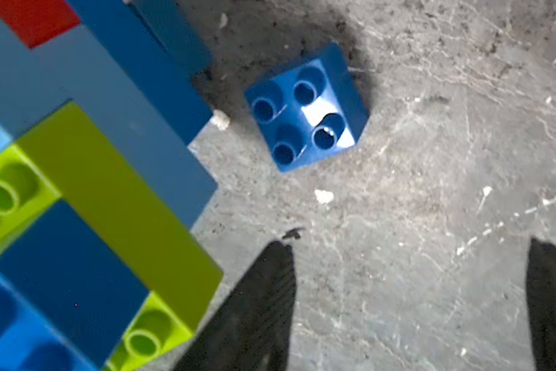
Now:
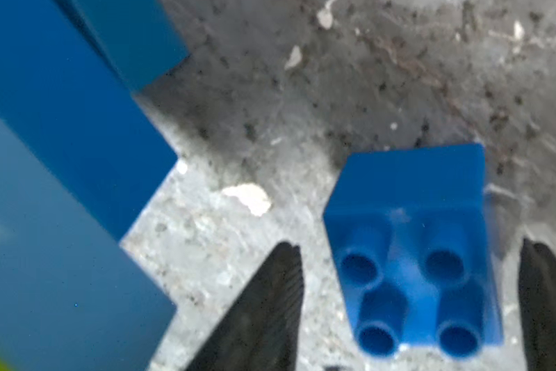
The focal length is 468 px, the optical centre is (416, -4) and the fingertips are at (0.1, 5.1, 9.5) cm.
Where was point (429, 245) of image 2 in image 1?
[296, 85]
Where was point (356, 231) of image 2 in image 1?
[259, 90]
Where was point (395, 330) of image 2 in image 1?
[295, 147]
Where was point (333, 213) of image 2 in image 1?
[249, 91]
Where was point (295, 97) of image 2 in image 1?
[229, 45]
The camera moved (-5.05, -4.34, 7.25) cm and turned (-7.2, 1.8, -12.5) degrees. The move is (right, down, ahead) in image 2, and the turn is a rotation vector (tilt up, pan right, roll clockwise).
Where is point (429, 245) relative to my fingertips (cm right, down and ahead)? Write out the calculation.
Match in image 1: (296, 85)
Lens distortion: small
With the camera's turn undone = (296, 85) rotated by (7.2, -1.8, 12.5) degrees = (272, -3)
Disparity in y = -3 − 245 = -248 px
Pixels from centre = -3 − (-4) = 1 px
Depth = (focal length × move down − pixels from centre × move ahead) / disparity = (468 × (-4.34) − 1 × 7.25) / (-248) = (-2031.12 − 7.25) / (-248) = -2038.37 / (-248) = 8.2 cm
Right of the camera ≈ 0.2 cm
Down from the camera ≈ 4.1 cm
From the fingertips = (right, down, depth) − fingertips = (0.2, 4.1, 8.2) − (0.1, 5.1, 9.5) = (0.1, -1.0, -1.3) cm
Would closing now pinch that exact spot? maybe
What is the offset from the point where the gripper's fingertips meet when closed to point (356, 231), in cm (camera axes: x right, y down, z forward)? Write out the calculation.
Match in image 1: (259, 90)
Lens distortion: small
With the camera's turn undone = (259, 90) rotated by (7.2, -1.8, 12.5) degrees = (234, -6)
Disparity in y = -6 − 231 = -237 px
Pixels from centre = -6 − (-4) = -2 px
Depth = (focal length × move down − pixels from centre × move ahead) / disparity = (468 × (-4.34) − (-2) × 7.25) / (-237) = (-2031.12 − (-14.5)) / (-237) = -2016.62 / (-237) = 8.5 cm
Right of the camera ≈ -1.1 cm
Down from the camera ≈ 4.0 cm
From the fingertips = (right, down, depth) − fingertips = (-1.1, 4.0, 8.5) − (0.1, 5.1, 9.5) = (-1.2, -1.1, -1.0) cm
Would closing now pinch that exact spot? maybe
